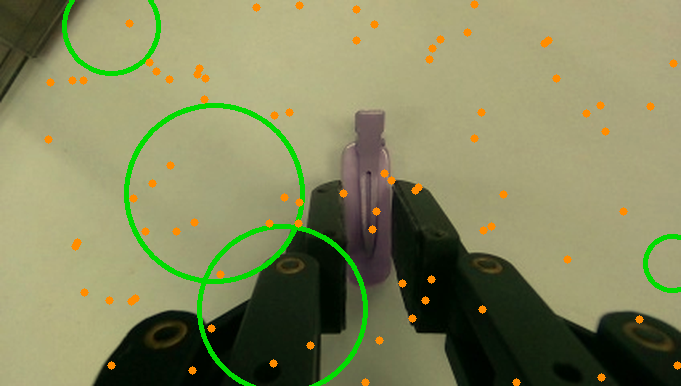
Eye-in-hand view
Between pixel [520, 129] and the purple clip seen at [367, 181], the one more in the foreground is the purple clip seen at [367, 181].
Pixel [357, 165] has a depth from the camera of 93 millimeters.
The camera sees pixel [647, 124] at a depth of 112 millimeters.
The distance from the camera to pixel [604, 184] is 112 millimeters.
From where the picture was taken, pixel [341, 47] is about 118 millimeters away.
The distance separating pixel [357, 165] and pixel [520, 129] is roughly 60 millimeters.
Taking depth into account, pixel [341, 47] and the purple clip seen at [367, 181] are 53 millimeters apart.
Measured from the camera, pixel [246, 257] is 117 millimeters away.
